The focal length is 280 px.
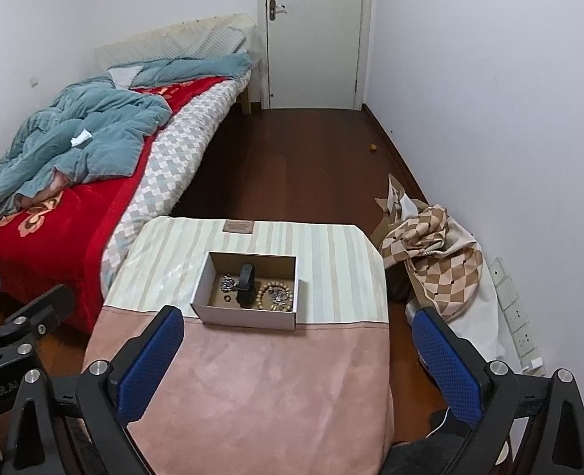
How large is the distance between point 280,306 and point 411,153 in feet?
4.52

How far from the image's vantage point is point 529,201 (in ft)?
1.96

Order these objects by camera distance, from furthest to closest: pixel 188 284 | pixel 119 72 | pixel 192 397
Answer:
pixel 119 72, pixel 188 284, pixel 192 397

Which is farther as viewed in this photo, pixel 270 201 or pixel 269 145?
pixel 269 145

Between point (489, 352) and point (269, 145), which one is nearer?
point (489, 352)

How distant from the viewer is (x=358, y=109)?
2409mm

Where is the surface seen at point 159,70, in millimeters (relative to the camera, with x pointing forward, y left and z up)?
(1708, 1060, 1304)

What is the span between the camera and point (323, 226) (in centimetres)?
67.2

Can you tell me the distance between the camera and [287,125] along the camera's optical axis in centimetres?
213.1

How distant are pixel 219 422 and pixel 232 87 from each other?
67.25 inches

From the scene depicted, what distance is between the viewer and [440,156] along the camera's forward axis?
115.6 centimetres

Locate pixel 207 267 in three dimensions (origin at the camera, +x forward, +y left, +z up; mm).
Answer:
(523, 165, -59)

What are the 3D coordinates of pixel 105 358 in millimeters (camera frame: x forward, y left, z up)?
(418, 372, -244)

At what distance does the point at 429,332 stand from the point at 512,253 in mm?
896

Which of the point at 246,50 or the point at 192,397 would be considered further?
the point at 246,50

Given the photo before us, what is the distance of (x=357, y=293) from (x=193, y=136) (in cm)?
89.1

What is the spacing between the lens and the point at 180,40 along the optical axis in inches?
68.55

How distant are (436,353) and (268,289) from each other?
0.47m

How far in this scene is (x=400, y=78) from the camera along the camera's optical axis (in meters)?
1.46

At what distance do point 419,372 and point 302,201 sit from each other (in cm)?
101.2

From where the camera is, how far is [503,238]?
0.74 m

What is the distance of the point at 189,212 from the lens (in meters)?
1.41

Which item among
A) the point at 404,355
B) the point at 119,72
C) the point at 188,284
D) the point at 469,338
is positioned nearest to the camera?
the point at 188,284
